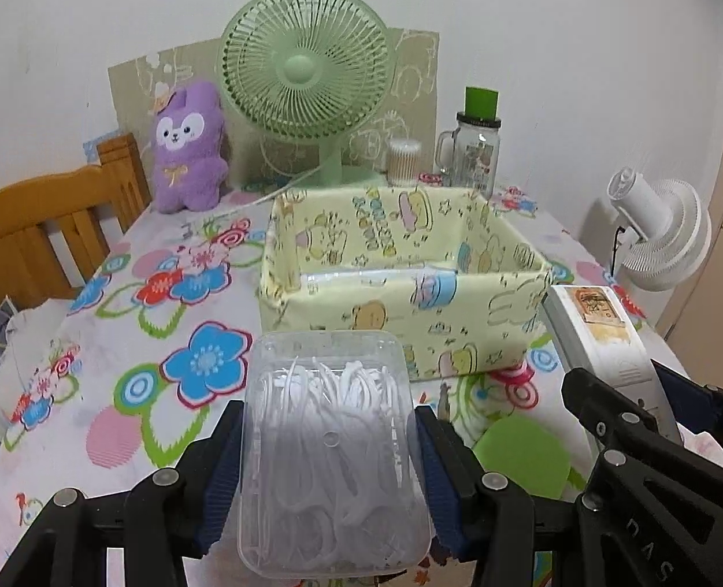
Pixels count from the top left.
**Find the depth of the remote at (605, 341). I need it in mm. No need to be exact.**
The remote at (605, 341) sits about 132 millimeters away.

**Please report the distance between the lens and the worktop at (138, 331). I need it in mm. No need to be exact.**
307 millimeters or so.

**What distance is point (333, 438) from the camera at (mm)? No need to be exact.**
It's 108 millimeters away.

**Estimate how far from the lens point (362, 417) is. I need it in mm. No need to be exact.**
Estimated at 115 millimeters.

**Looking at this photo, is point (199, 275) or point (319, 442) farther from where the picture was taken?**
My answer is point (199, 275).

**Which is at less depth: point (177, 483) or point (347, 241)?**
Point (177, 483), I think.

